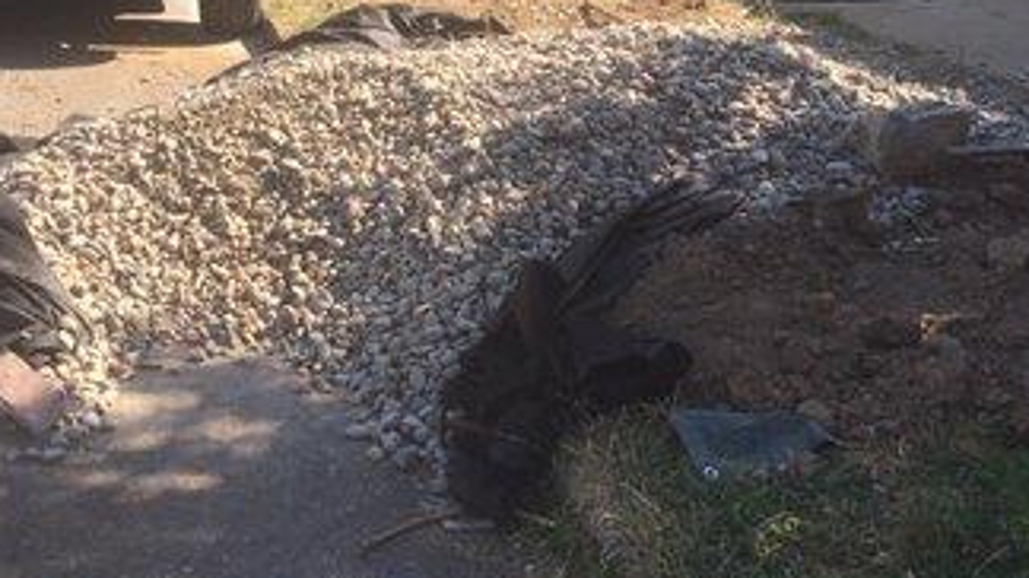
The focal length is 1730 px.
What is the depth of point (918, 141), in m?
5.58
